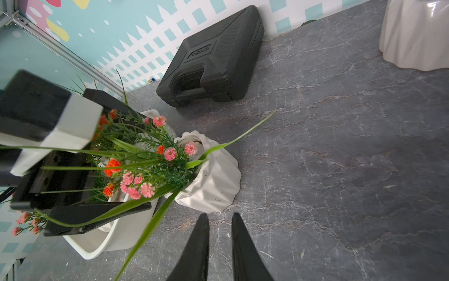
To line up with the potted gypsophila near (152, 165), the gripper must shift left.
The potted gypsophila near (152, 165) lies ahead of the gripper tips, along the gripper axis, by 4.3 centimetres.
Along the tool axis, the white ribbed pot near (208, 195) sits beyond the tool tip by 7.2 centimetres.
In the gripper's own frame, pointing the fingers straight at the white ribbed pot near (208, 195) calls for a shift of 1.6 centimetres left and 5.0 centimetres down.
